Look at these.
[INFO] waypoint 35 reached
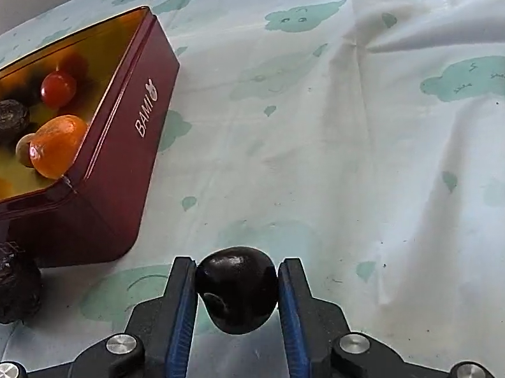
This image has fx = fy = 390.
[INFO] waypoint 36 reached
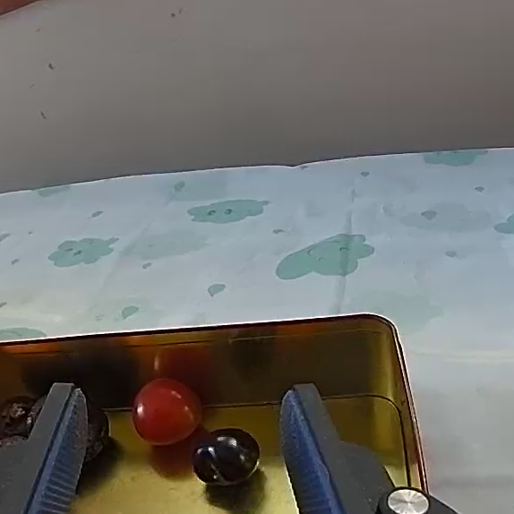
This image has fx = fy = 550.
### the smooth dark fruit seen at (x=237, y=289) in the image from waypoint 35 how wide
From the image, the width of the smooth dark fruit seen at (x=237, y=289) in the image from waypoint 35 is estimated at 2.4 cm.

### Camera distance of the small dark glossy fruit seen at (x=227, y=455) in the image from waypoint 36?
The estimated depth of the small dark glossy fruit seen at (x=227, y=455) in the image from waypoint 36 from the camera is 21.1 cm.

